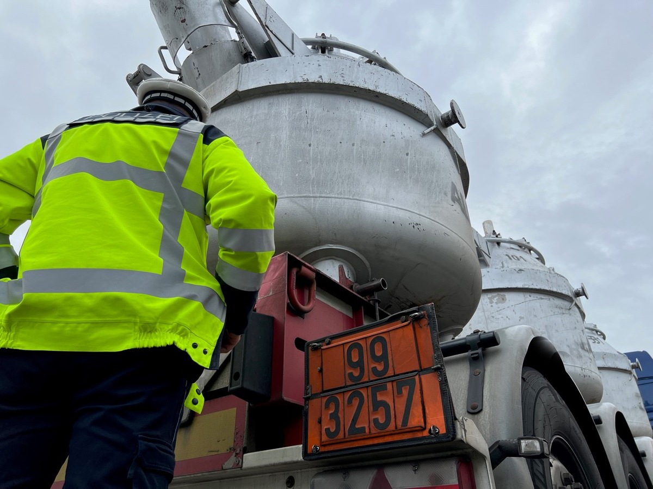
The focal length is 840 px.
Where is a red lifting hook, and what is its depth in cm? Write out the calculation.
Pixel: (303, 284)
Opposite edges: (301, 265), (301, 312)
Size in the image = 312 − 265 = 47 px
Actual size ≈ 16.5 cm
Distance from the camera = focal length × actual size / size in the image = 840 × 16.5 / 47 = 294.9 cm
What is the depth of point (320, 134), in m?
3.802
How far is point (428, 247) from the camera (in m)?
3.735
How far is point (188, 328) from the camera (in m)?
1.988
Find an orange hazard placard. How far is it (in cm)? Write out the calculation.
Pixel: (377, 388)
Opposite edges: (304, 432), (438, 349)
Size in the image = √((438 − 304)² + (432 − 349)²) = 158 px
Actual size ≈ 43.8 cm
Distance from the camera = focal length × actual size / size in the image = 840 × 43.8 / 158 = 232.9 cm
